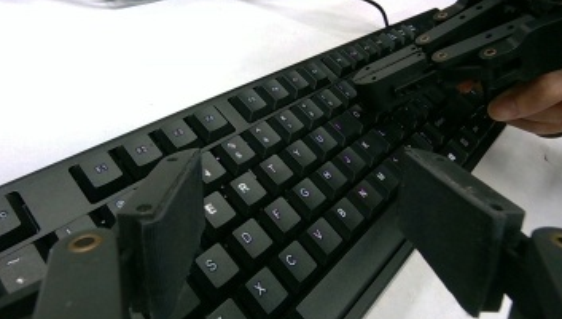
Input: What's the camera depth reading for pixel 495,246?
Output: The depth is 69 mm.
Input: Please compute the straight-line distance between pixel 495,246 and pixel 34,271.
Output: Around 133 mm, point to point.
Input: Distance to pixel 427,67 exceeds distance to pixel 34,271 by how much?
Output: Around 83 mm, I think.
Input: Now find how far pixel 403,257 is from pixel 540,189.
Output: Straight line: 171 mm.
